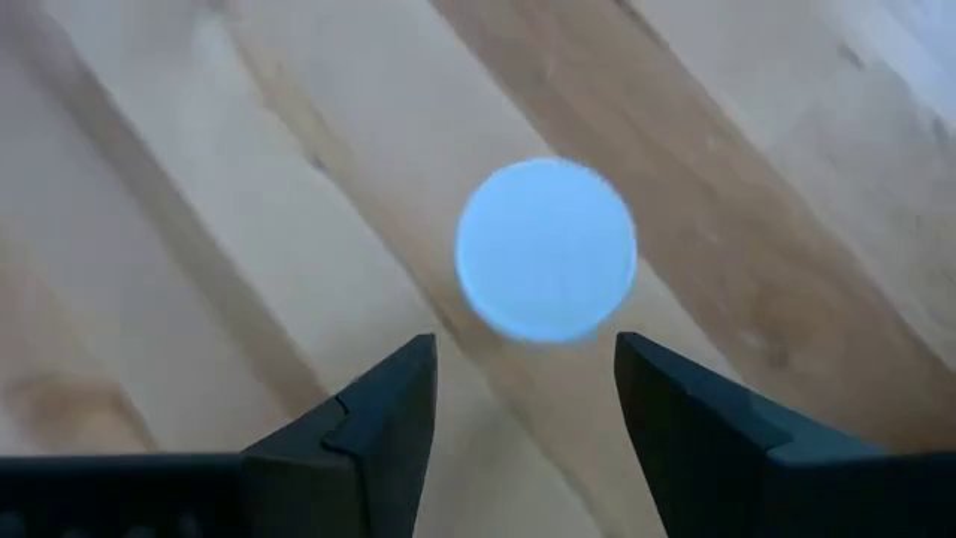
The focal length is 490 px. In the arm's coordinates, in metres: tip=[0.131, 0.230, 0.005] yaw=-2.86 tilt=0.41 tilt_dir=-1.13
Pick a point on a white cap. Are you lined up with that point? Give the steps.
White cap: pixel (545, 248)
Going straight down, the gripper lands at: (533, 343)
Error right in the picture ~ 0.000 m
Error up in the picture ~ 0.020 m
Picture right, in the arm's axes = (cos(yaw), sin(yaw)) = (cos(-2.86), sin(-2.86)) = (-0.961, -0.278)
Picture up, in the arm's axes = (-sin(yaw), cos(yaw)) = (0.278, -0.961)
Move = error right * picture right + error up * picture up = 0.000 * (-0.961, -0.278) + 0.020 * (0.278, -0.961) = (0.006, -0.019) m
Goal = tip + move = (0.131, 0.230) + (0.006, -0.019) = (0.137, 0.211) m
Length of the move = sqrt(0.006**2 + (-0.019)**2) = 0.01992 m
Lined up (within 0.02 m)? 0.01992 < 0.02, so yes
